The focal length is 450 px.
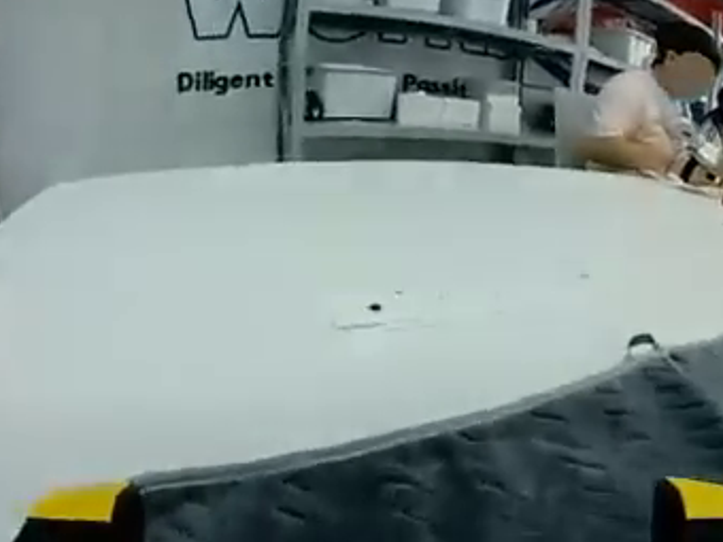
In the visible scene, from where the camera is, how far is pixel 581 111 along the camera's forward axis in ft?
4.58

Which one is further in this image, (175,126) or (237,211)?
(175,126)

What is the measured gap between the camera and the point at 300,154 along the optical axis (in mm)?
1939

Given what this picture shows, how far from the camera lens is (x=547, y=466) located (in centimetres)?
18.4

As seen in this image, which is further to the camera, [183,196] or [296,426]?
[183,196]

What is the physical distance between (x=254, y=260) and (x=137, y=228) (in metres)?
0.19

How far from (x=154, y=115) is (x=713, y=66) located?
2518mm

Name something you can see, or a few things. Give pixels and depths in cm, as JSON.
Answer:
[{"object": "small scrap", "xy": [366, 313], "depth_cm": 32.6}, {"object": "white table", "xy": [260, 271], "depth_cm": 38.6}, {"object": "dark grey towel", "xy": [558, 523], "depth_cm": 15.3}]

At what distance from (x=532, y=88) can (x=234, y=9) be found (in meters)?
1.89

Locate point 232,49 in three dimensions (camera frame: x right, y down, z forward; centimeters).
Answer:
(-71.2, -119.8, 216.4)

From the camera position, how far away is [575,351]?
0.927ft

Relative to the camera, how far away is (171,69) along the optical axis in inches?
82.15

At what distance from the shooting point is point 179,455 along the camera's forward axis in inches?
7.44

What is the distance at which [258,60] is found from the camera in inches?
87.63

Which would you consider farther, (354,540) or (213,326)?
(213,326)

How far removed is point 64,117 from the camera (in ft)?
6.28

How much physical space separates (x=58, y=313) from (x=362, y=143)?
2277 millimetres

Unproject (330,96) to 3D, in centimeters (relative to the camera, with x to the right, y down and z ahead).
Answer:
(-15.8, -84.7, 207.1)
